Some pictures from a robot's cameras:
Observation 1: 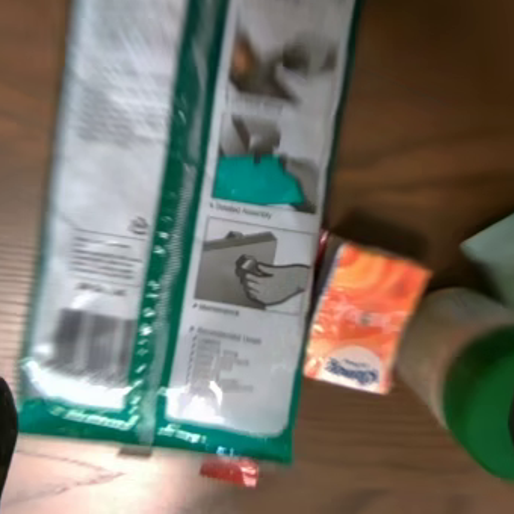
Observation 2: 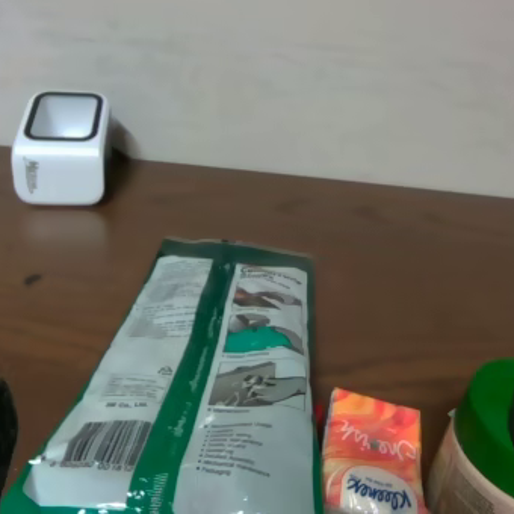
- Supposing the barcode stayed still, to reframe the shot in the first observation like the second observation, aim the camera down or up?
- up
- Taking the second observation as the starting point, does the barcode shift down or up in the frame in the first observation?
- up
